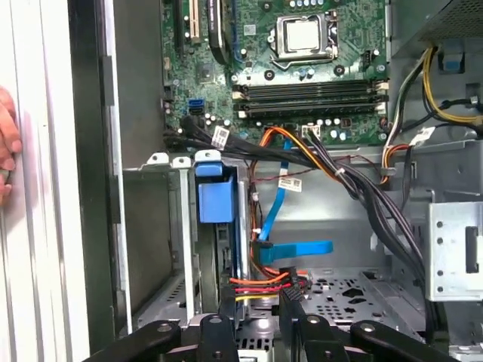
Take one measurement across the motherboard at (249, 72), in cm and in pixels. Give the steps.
Physical size ≈ 24.6 cm
Edge pixels: (164, 72), (387, 72)
Size in pixels = 387 - 164 = 223 px
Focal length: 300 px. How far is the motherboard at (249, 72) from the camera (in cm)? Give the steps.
Distance = focal length * physical size / size in pixels = 300 * 24.6 / 223 = 33.1 cm
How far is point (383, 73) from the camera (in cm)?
31.8
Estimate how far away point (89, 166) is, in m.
0.19
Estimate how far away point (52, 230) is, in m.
0.39
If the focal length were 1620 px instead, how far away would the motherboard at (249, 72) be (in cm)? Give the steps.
Distance = focal length * physical size / size in pixels = 1620 * 24.6 / 223 = 178.7 cm
